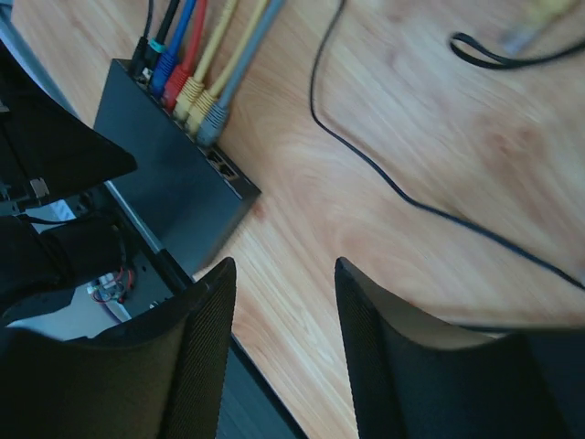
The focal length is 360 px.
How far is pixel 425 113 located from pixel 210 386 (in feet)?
0.554

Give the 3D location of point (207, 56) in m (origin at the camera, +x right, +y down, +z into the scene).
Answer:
(-0.057, -0.114, 0.249)

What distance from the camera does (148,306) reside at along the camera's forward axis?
0.387 m

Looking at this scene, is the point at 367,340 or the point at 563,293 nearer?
the point at 367,340

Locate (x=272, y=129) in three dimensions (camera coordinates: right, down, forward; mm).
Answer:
(-11, -61, 246)

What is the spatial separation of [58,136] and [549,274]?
0.292 meters

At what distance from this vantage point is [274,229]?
271 millimetres

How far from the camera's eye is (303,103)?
228 millimetres

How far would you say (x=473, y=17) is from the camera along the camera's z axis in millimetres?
167

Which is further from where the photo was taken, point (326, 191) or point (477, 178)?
point (326, 191)

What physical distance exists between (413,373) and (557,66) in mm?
169

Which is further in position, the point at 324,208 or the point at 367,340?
the point at 324,208

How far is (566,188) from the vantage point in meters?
0.168

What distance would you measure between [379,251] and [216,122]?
0.145 metres

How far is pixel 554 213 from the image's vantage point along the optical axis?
17.3 centimetres

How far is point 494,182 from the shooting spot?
18.3cm

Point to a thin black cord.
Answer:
[441, 213]

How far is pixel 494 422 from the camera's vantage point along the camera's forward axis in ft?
0.134
